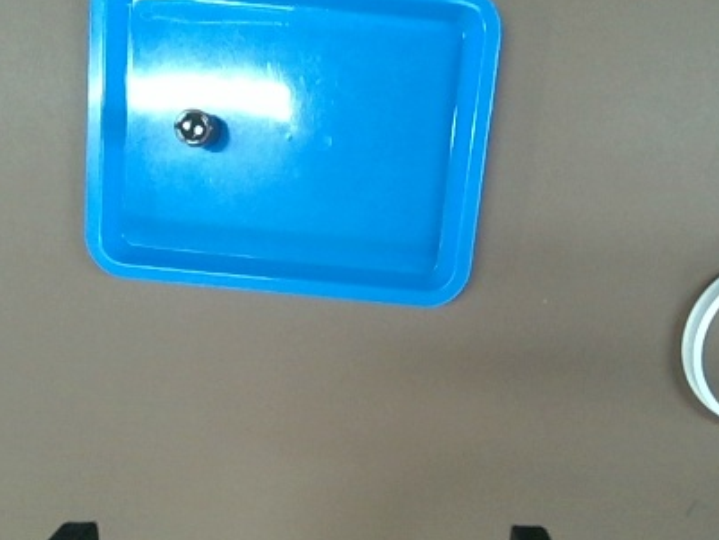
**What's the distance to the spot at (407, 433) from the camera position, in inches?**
25.8 inches

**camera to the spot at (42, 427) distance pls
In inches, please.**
25.5 inches

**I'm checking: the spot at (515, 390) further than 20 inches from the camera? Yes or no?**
yes

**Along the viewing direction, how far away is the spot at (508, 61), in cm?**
60.4 centimetres

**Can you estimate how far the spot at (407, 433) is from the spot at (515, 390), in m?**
0.109 metres

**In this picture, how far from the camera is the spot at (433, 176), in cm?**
61.7 centimetres

